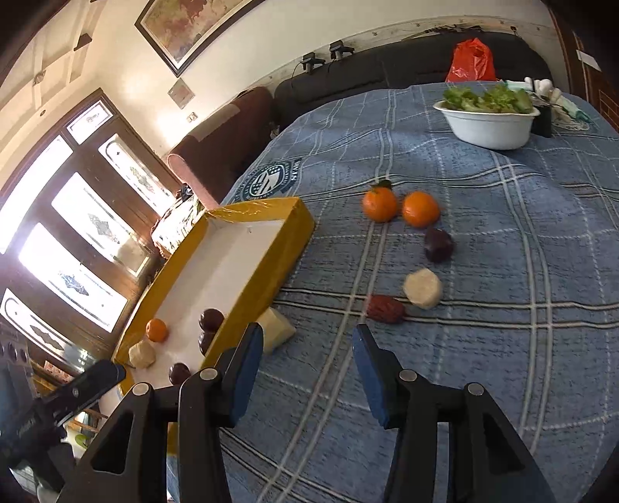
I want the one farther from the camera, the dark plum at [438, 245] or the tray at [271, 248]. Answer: the tray
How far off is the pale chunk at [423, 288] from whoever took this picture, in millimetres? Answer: around 157 mm
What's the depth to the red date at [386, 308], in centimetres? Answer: around 16 cm
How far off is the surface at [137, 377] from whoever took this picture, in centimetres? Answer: around 27 cm
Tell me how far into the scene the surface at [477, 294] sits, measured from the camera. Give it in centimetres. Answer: around 14 cm
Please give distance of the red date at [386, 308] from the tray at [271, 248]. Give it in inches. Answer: around 5 in
